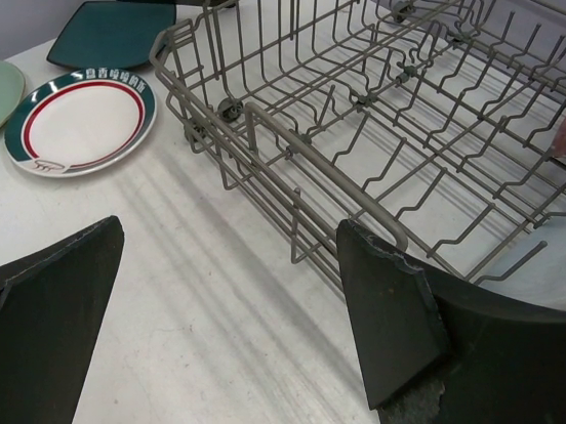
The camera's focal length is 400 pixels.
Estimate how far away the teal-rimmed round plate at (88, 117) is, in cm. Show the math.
Actual span ≈ 19.8 cm
Opposite edges: (6, 147), (154, 98)
Apparent span = √((154 − 6)² + (147 − 98)²) = 156 px
Depth = focal length × actual span ÷ apparent span = 400 × 19.8 ÷ 156 = 50.8 cm
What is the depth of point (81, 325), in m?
0.112
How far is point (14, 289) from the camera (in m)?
0.081
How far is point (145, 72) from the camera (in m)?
0.601
